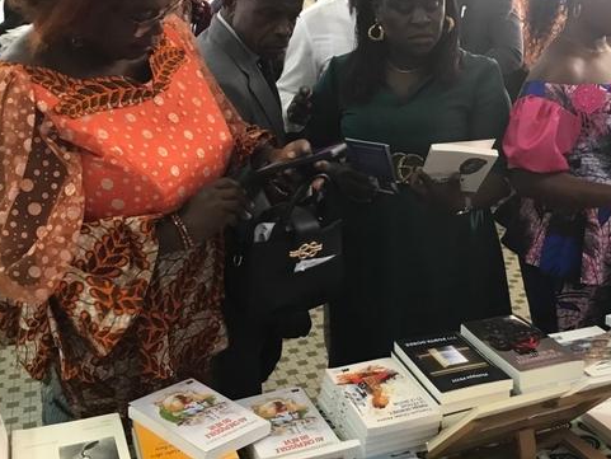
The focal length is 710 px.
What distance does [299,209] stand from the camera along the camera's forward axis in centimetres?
141

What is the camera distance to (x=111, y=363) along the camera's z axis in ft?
4.58

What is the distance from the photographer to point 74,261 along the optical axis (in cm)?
128

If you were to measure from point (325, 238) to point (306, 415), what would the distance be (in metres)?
0.37

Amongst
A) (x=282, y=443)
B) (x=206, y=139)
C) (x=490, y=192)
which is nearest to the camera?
(x=282, y=443)

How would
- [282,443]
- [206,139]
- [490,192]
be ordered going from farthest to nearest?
[490,192] > [206,139] > [282,443]

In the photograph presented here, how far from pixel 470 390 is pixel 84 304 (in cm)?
70

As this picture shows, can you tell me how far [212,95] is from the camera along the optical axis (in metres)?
1.55

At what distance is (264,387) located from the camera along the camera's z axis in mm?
2868

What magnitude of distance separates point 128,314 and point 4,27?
2890 millimetres

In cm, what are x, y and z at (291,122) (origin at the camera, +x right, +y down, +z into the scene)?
(-4, -29, 190)

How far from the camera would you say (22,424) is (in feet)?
8.65

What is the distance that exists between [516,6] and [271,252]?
2.14 m

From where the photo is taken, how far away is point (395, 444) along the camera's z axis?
3.91ft

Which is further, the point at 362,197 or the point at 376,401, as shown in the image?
the point at 362,197

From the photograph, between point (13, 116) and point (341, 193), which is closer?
point (13, 116)

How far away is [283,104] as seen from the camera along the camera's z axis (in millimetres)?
2119

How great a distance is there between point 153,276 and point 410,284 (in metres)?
0.66

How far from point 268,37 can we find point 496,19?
149 centimetres

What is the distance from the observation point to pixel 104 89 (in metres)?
1.31

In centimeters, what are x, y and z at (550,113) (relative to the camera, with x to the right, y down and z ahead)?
(58, -27, 164)

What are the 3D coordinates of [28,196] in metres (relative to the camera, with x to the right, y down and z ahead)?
(-0.47, -0.06, 1.24)

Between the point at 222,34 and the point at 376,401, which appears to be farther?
the point at 222,34
